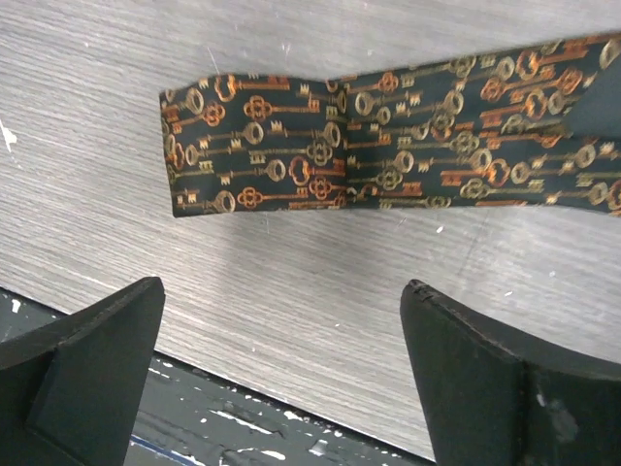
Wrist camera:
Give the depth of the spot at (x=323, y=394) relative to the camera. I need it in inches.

Around 9.7 inches.

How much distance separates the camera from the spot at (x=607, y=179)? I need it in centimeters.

Approximately 20.2 centimeters.

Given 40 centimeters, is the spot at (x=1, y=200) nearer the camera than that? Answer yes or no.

Yes

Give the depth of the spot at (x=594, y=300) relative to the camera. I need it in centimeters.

Depth: 22.1 centimeters.

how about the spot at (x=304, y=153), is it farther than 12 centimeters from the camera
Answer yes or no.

Yes

